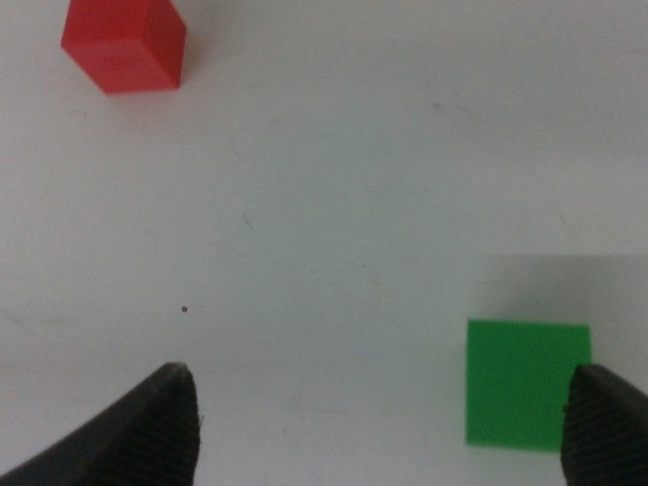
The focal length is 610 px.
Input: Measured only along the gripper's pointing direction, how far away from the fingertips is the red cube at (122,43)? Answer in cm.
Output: 25.8
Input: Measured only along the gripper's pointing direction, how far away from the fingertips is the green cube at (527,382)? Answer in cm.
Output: 11.9
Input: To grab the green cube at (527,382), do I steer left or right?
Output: right
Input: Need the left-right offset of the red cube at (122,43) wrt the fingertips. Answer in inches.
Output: left 5.3
